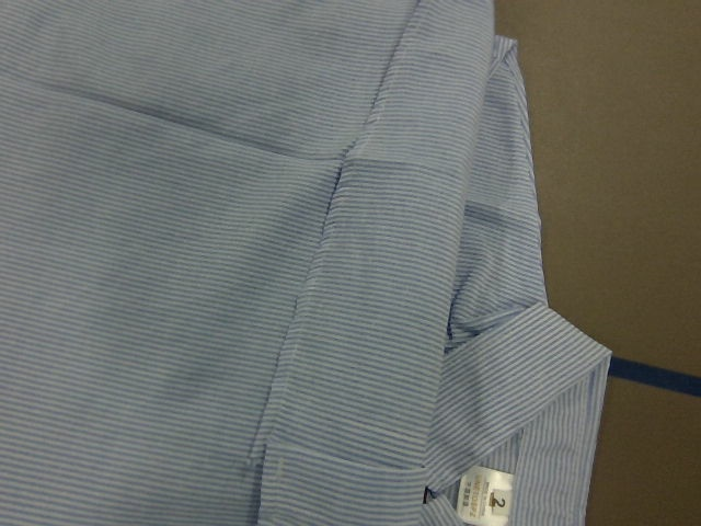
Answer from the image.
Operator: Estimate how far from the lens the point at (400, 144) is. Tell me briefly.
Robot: About 26.1 centimetres.
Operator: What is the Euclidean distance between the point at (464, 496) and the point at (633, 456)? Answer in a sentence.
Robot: The distance is about 8.5 centimetres.
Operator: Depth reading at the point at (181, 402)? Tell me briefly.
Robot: Somewhere near 22.8 centimetres.
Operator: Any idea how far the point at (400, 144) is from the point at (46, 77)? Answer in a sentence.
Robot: I get 18.8 centimetres.
